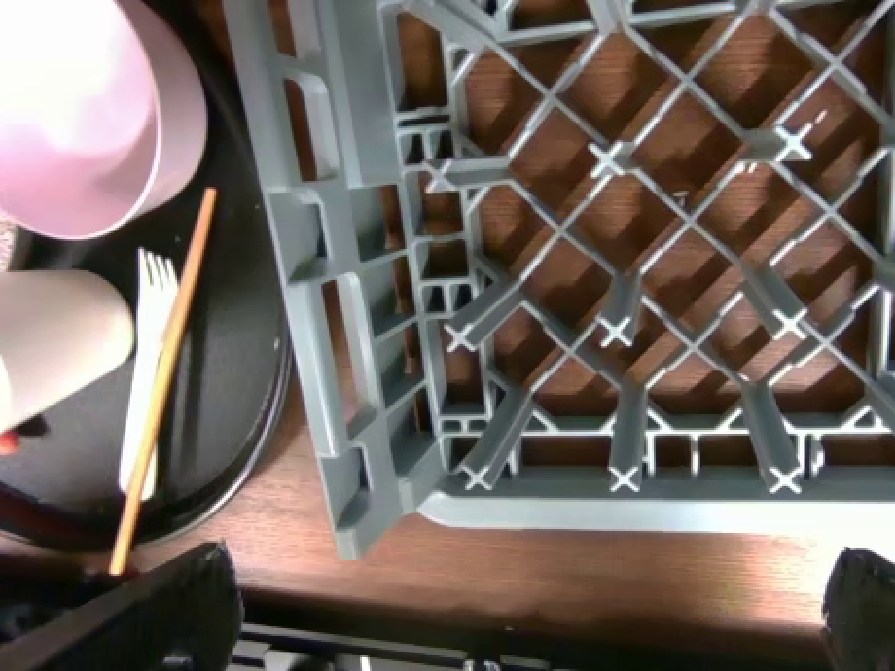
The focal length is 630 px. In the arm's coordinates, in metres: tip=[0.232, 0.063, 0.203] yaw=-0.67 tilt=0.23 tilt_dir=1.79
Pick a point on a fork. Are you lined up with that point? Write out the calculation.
Fork: at (156, 271)
Spot straight below the gripper: (606, 342)
Error right in the picture ≈ -0.241 m
Error up in the picture ≈ 0.007 m
Picture right, in the arm's axes = (cos(yaw), sin(yaw)) = (cos(-0.67), sin(-0.67)) = (0.784, -0.621)
Picture up, in the arm's axes = (-sin(yaw), cos(yaw)) = (0.621, 0.784)
Move = error right × picture right + error up × picture up = -0.241 × (0.784, -0.621) + 0.007 × (0.621, 0.784) = (-0.185, 0.155) m
Target = tip + move = (0.232, 0.063) + (-0.185, 0.155) = (0.047, 0.218) m
Length of the move = √((-0.185)² + 0.155²) = 0.241 m
Lined up (within 0.02 m)? 0.241 ≥ 0.02, so no
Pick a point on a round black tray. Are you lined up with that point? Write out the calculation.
Round black tray: at (39, 494)
Spot straight below the gripper: (606, 342)
Error right in the picture ≈ -0.366 m
Error up in the picture ≈ -0.143 m
Picture right, in the arm's axes = (cos(yaw), sin(yaw)) = (cos(-0.67), sin(-0.67)) = (0.784, -0.621)
Picture up, in the arm's axes = (-sin(yaw), cos(yaw)) = (0.621, 0.784)
Move = error right × picture right + error up × picture up = -0.366 × (0.784, -0.621) + (-0.143) × (0.621, 0.784) = (-0.376, 0.115) m
Target = tip + move = (0.232, 0.063) + (-0.376, 0.115) = (-0.144, 0.178) m
Length of the move = √((-0.376)² + 0.115²) = 0.393 m
Lined up (within 0.02 m)? 0.393 ≥ 0.02, so no
